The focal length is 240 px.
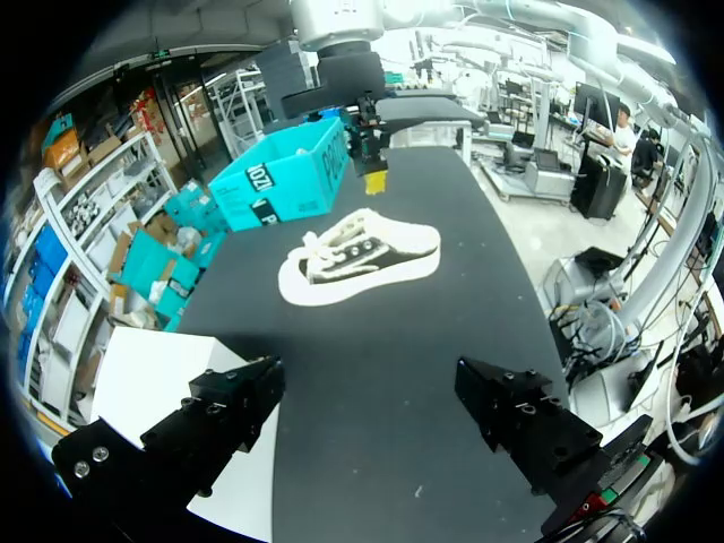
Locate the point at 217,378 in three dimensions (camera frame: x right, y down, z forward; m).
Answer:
(-0.055, 0.036, 0.068)

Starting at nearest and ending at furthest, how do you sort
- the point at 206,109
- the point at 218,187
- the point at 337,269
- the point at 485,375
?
the point at 485,375, the point at 337,269, the point at 218,187, the point at 206,109

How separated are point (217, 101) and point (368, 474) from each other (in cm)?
438.4

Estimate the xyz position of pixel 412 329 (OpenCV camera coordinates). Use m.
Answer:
(0.058, 0.070, 0.317)

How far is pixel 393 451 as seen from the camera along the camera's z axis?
0.709ft

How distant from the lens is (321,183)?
0.478 m

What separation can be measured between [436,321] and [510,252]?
0.662 ft

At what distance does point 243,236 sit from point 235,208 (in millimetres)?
76

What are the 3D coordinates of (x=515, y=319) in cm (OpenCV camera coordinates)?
(20.9, 5.9, 29.5)

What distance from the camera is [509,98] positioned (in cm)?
222.1

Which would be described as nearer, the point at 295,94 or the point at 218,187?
the point at 295,94

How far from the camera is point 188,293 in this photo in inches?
42.70

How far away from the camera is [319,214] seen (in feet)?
1.749

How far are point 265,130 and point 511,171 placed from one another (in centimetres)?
217.0

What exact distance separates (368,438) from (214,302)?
1.277 ft

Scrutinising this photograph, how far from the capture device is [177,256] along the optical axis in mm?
1097

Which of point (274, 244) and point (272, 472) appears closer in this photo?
point (272, 472)

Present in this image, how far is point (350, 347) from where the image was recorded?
0.314 metres

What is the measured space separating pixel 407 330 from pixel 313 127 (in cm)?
74.4

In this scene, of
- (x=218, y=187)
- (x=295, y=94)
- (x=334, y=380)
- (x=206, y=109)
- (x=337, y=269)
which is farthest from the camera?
(x=206, y=109)

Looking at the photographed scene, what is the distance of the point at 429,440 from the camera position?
0.716 ft

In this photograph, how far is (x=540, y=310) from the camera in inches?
11.59

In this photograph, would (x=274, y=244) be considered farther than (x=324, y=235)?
Yes
